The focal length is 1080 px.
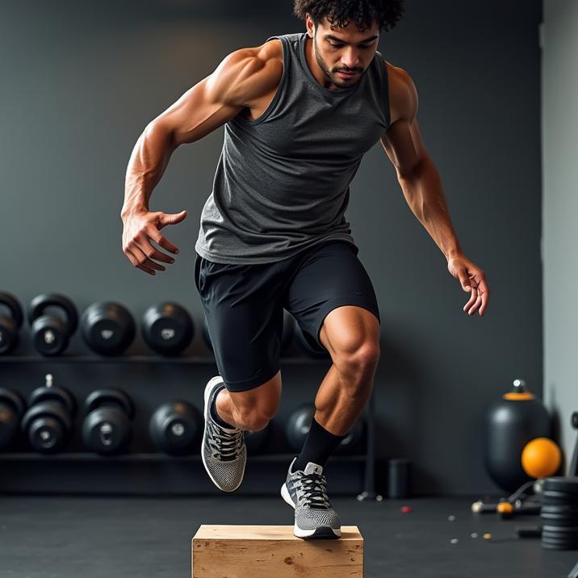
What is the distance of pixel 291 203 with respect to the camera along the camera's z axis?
8.51 feet

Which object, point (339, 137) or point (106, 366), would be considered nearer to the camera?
point (339, 137)

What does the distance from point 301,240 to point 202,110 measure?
38cm

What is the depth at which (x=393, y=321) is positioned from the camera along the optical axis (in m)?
6.45

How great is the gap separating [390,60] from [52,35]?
2.06 meters

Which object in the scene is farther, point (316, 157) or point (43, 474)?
point (43, 474)

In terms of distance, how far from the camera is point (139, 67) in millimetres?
6550

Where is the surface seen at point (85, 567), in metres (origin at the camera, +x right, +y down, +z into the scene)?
(-0.77, 1.05, 4.03)

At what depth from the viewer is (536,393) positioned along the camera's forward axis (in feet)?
21.2

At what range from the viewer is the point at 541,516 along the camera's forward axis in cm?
470

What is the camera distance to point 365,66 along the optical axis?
8.01 feet

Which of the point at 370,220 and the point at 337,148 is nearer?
the point at 337,148

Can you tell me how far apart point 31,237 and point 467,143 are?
2.70 m

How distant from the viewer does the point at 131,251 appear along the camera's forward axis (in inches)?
87.1

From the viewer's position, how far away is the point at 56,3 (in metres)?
6.58

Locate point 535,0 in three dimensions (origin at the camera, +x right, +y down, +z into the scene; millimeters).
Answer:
(1510, -1767, 6638)

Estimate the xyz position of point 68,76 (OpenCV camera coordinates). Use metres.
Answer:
(-1.34, -1.29, 6.55)

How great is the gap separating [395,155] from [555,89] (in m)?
3.89

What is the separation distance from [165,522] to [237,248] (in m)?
2.90

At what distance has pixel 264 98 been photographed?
99.1 inches

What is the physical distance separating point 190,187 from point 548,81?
2.24 metres
